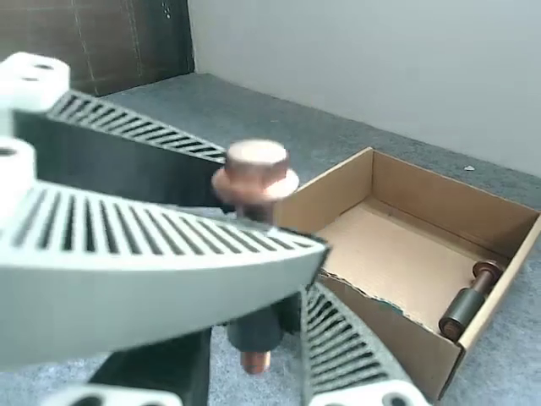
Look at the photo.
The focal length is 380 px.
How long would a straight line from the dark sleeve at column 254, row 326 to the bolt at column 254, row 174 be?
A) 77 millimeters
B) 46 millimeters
B)
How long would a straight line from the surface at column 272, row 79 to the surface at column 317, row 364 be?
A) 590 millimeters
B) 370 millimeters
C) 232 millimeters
A)
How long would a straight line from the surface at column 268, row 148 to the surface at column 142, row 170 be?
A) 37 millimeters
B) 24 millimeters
A)
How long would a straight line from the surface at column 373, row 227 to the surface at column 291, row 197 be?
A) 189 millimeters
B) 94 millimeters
B)
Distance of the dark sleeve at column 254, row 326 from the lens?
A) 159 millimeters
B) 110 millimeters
B)
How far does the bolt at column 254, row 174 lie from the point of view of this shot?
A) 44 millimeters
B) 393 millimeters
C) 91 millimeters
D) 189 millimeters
C)
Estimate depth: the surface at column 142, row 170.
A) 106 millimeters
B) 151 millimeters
A)
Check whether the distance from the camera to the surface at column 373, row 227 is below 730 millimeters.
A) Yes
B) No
A)
